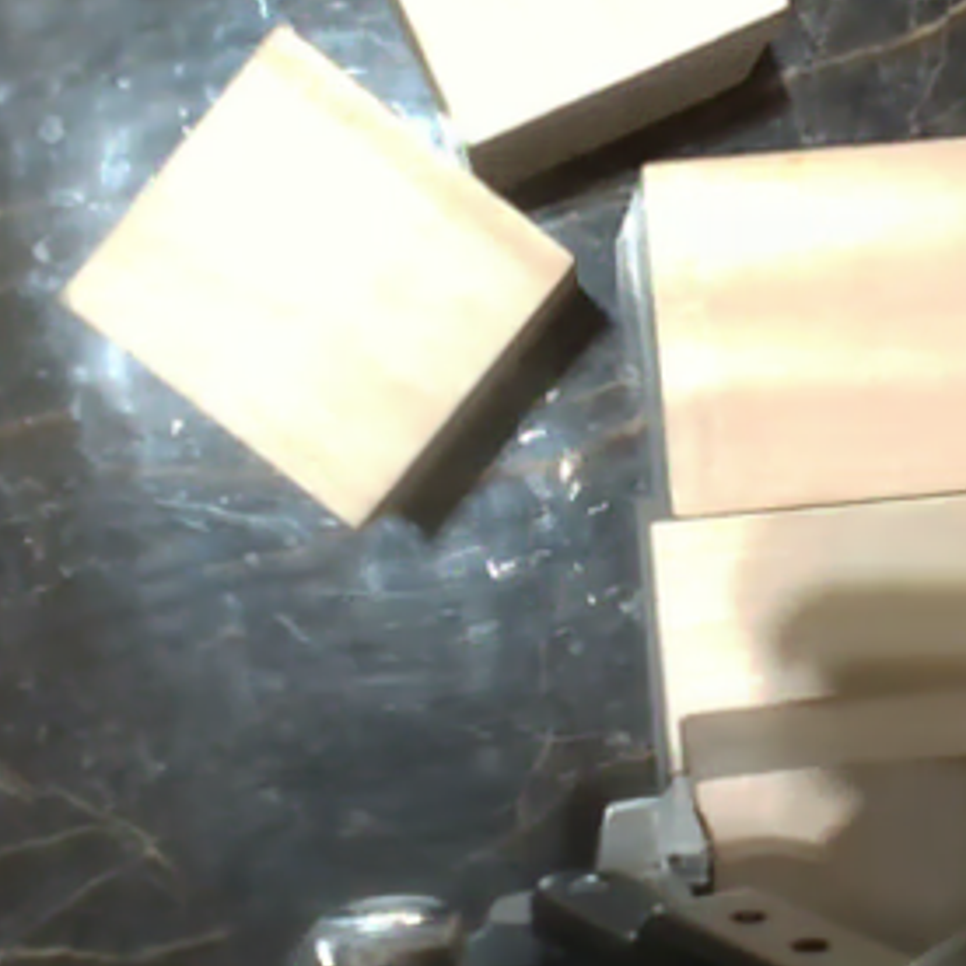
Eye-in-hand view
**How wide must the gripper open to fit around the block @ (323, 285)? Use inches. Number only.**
2.4

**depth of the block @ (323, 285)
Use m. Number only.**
0.255

